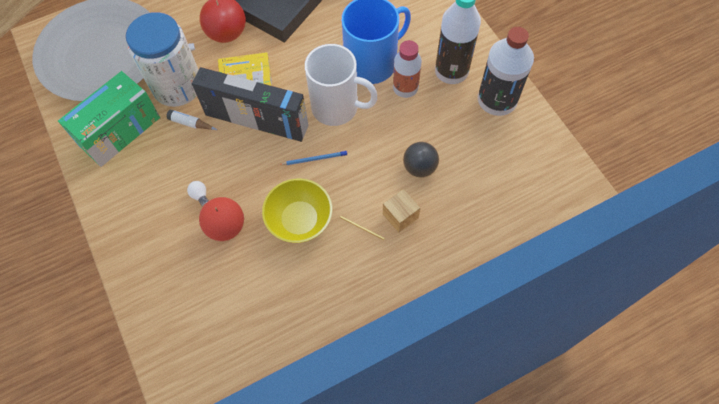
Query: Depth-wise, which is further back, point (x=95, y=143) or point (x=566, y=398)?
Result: Point (x=566, y=398)
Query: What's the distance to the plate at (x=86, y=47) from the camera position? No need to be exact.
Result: 1129mm
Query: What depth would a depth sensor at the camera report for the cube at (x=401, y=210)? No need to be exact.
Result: 948mm
